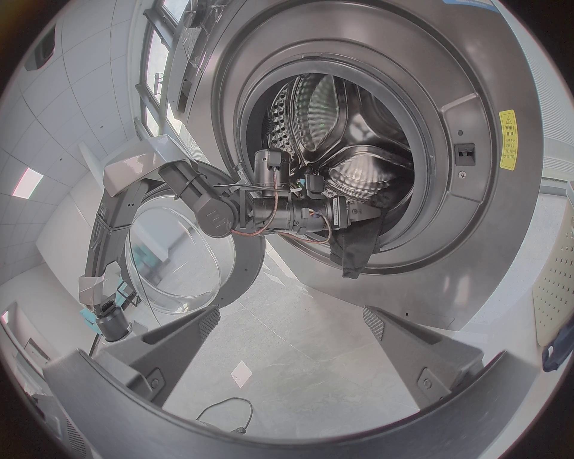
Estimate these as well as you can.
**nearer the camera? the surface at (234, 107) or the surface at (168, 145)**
The surface at (168, 145).

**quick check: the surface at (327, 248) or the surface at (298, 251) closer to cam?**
The surface at (327, 248).

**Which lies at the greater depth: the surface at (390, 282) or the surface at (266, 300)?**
The surface at (266, 300).

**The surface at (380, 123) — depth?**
31.0 cm.

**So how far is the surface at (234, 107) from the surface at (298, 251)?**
36.7 cm.

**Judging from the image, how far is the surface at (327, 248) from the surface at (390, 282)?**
15.5 cm.

